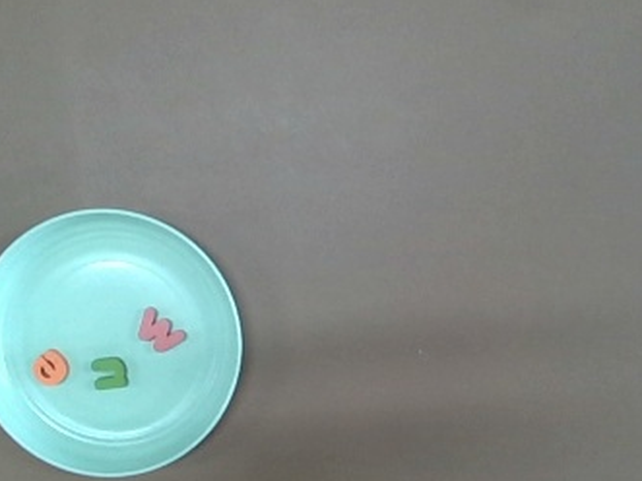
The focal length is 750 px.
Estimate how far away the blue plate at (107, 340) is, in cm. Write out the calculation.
True span ≈ 19.6 cm
Edges: (106, 210), (106, 476)
Apparent span = 476 − 210 = 266 px
Distance from the camera = focal length × true span / apparent span = 750 × 19.6 / 266 = 55.3 cm
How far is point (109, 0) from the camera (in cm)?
54.3
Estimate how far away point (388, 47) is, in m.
0.544
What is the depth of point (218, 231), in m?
0.560
